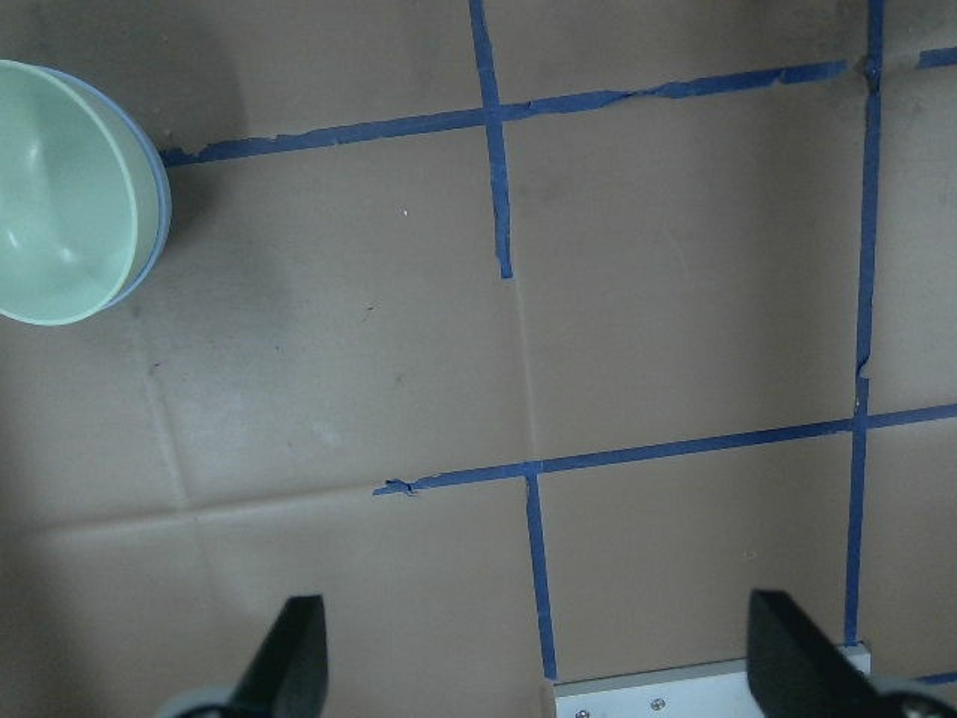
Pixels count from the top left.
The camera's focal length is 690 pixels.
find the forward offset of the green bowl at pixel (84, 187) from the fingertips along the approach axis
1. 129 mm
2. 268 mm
2
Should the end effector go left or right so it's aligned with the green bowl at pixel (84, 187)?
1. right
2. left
2
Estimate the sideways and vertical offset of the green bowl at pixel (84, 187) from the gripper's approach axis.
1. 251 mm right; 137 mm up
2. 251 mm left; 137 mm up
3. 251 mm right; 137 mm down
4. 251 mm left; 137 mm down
2
